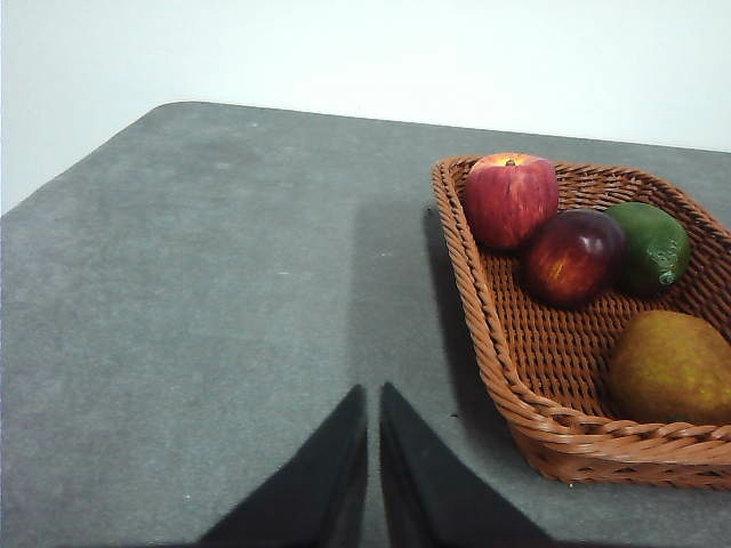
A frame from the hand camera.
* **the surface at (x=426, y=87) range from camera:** 68.8cm.
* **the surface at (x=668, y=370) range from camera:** 24.4cm.
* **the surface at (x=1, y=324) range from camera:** 30.4cm.
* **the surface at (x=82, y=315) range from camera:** 31.8cm.
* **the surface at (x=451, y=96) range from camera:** 69.5cm.
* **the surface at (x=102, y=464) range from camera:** 23.4cm.
